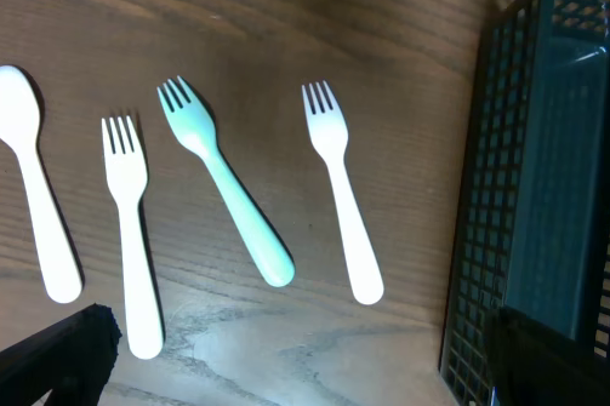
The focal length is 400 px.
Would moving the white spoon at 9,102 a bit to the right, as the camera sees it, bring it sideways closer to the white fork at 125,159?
yes
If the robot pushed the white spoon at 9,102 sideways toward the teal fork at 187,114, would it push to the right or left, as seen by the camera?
right
